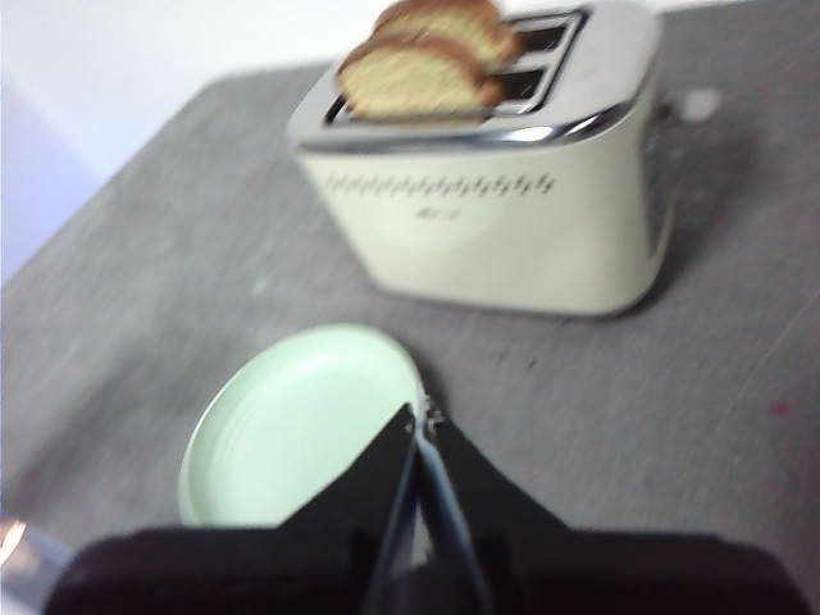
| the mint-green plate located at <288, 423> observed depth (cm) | 47.0 |
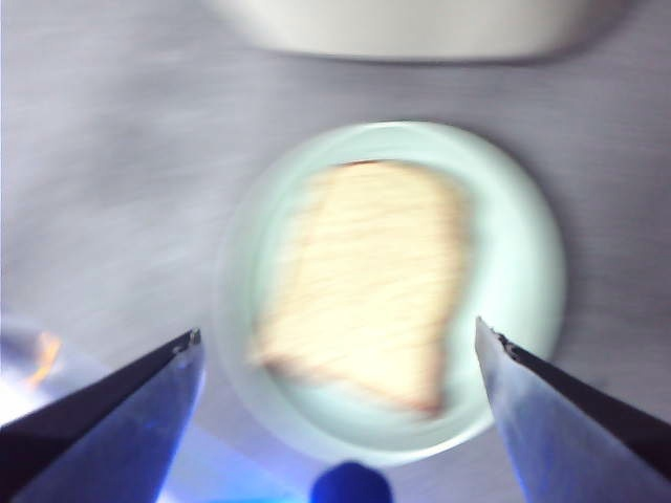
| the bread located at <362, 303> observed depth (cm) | 27.1 |
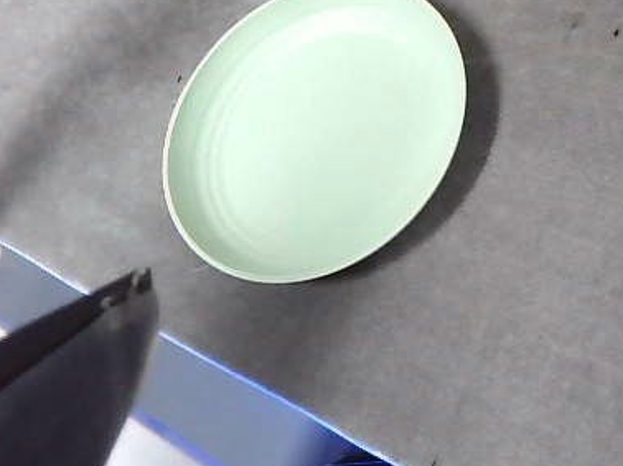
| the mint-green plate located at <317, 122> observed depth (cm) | 45.5 |
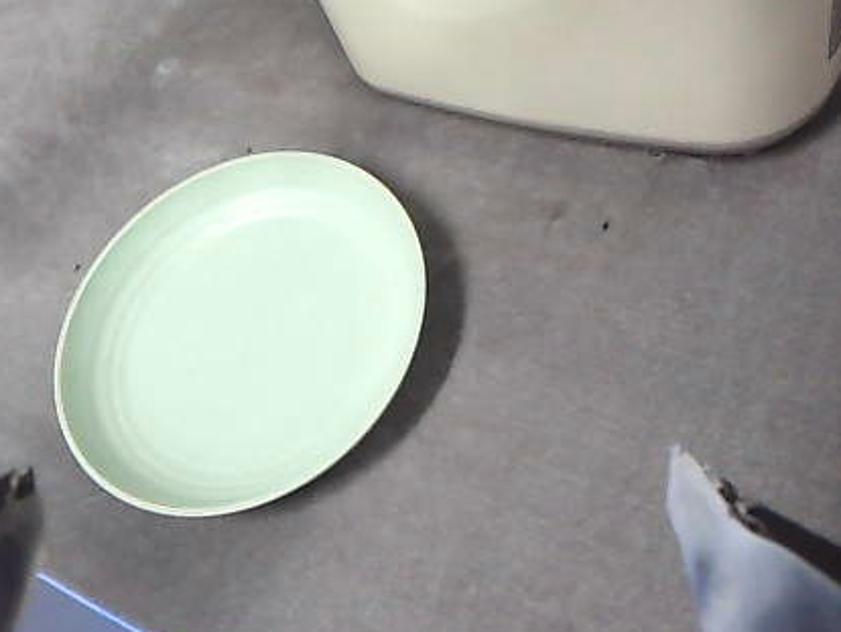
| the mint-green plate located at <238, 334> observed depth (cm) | 46.3 |
